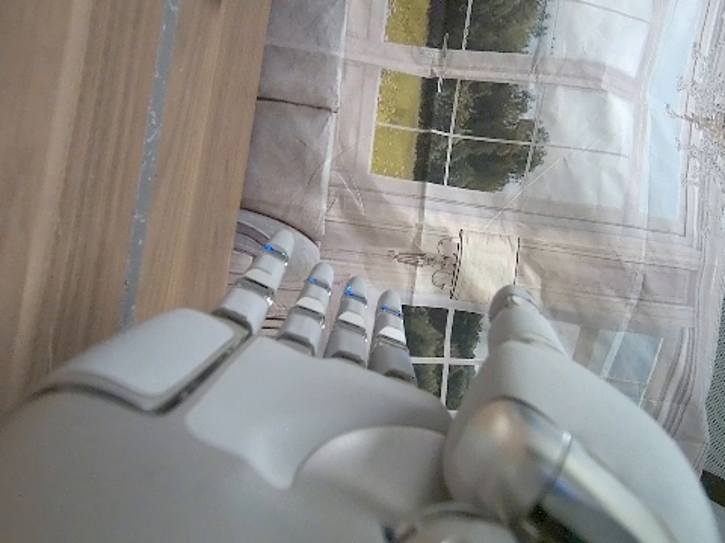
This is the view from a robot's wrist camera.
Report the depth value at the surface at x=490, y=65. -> About 0.531 m
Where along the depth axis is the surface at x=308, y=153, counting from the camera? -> About 0.532 m
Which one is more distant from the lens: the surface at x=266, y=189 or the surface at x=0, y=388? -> The surface at x=266, y=189
